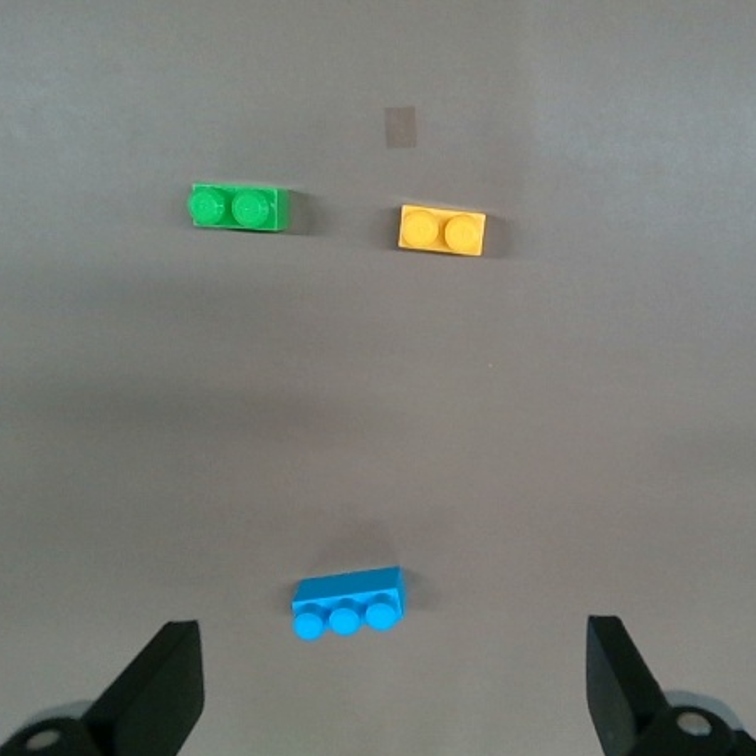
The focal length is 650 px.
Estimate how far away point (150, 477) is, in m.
0.580
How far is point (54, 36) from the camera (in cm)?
48.6
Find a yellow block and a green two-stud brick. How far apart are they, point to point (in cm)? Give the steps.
Yellow block: at (427, 229), depth: about 47.6 cm
Green two-stud brick: at (215, 204), depth: about 46.8 cm
Offset across the image: about 15.3 cm
Depth offset = 47.6 - 46.8 = 0.8 cm
Distance = sqrt(offset across the image^2 + depth offset^2) = sqrt(15.3^2 + 0.8^2) = 15.3 cm
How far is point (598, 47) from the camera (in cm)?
48.5
